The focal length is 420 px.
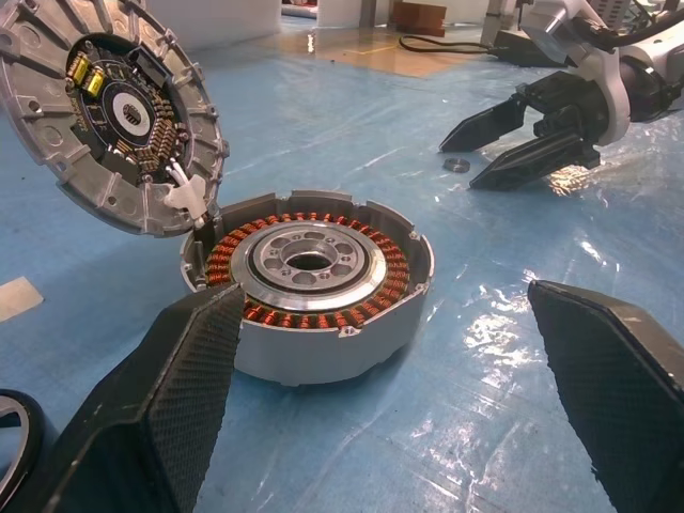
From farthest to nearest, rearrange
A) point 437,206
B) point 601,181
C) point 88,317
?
point 601,181 > point 437,206 > point 88,317

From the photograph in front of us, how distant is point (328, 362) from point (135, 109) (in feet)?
0.369

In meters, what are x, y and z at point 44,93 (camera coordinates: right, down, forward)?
(-0.086, -0.048, 0.120)

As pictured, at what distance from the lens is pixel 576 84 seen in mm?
287

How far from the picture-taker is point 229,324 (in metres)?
0.093

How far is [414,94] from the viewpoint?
505 millimetres

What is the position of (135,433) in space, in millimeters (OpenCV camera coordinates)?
(-28, 24, 57)

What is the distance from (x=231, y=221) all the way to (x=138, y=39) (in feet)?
0.243

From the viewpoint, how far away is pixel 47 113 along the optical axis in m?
0.121

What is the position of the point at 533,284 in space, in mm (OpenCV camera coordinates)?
(47, 6, 103)

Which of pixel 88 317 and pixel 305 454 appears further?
pixel 88 317

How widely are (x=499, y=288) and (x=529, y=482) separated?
3.75 inches

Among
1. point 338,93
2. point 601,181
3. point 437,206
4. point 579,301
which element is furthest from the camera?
point 338,93

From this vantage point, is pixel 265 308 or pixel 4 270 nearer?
pixel 265 308

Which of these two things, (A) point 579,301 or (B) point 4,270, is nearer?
(A) point 579,301

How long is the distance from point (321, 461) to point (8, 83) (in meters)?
0.137

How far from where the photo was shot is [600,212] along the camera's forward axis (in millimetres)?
272

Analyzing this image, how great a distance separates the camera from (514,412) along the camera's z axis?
0.462ft

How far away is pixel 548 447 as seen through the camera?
0.429 ft

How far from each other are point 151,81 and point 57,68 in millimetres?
36

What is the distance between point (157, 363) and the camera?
0.065 m

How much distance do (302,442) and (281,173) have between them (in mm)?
202

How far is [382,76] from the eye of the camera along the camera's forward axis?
23.08 inches
